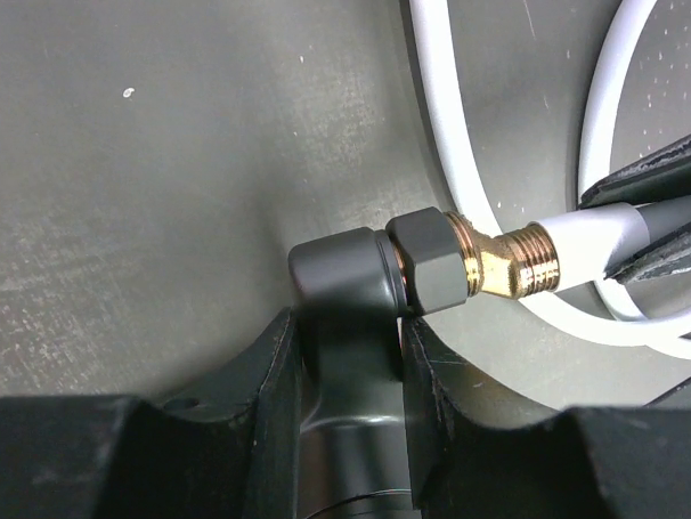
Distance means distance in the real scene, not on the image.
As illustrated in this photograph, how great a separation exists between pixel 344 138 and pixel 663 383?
11.90 inches

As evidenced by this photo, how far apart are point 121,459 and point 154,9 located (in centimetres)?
15.8

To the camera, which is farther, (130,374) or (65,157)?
(130,374)

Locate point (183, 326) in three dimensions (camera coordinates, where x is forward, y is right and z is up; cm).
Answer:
(18.3, -6.6, -2.8)

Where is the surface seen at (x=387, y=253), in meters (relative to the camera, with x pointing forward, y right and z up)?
(0.117, 0.011, 0.001)

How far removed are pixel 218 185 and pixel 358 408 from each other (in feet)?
0.324

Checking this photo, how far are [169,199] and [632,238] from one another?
155mm

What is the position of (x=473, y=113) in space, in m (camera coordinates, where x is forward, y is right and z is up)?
(0.204, 0.059, 0.067)

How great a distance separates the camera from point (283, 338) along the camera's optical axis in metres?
0.115

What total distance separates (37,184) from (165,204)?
1.62 inches

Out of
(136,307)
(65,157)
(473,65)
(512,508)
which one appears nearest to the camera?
(512,508)

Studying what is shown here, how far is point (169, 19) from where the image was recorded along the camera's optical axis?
0.153 metres

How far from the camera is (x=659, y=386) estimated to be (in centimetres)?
31.7

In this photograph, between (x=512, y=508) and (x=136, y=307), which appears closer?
(x=512, y=508)

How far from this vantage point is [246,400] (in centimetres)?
7.6

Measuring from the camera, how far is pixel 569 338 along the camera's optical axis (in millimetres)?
268

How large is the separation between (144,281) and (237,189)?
50 mm

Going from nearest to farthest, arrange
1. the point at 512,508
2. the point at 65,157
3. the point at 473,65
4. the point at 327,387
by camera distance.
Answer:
the point at 512,508, the point at 327,387, the point at 65,157, the point at 473,65

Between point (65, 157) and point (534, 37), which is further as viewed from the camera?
point (534, 37)

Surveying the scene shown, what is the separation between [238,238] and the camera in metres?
0.181

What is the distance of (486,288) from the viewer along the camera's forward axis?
123 millimetres

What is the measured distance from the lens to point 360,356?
12.6 cm

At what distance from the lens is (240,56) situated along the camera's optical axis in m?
0.164
